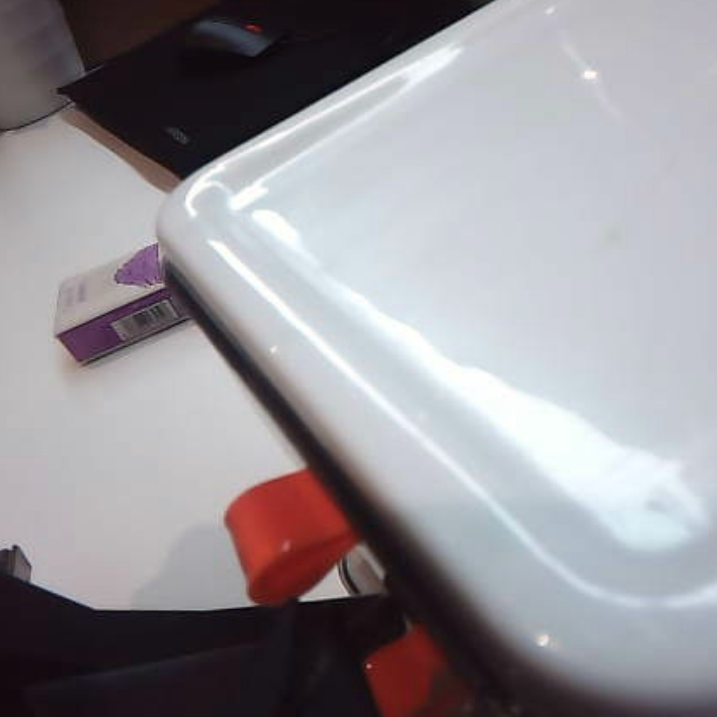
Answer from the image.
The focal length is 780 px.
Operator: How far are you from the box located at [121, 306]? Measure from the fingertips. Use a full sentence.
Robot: The Euclidean distance from the gripper fingertips to the box located at [121, 306] is 13.1 inches.
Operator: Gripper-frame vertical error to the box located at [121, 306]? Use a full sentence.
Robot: In gripper coordinates, the vertical correction needed to align with the box located at [121, 306] is 4.6 inches down.
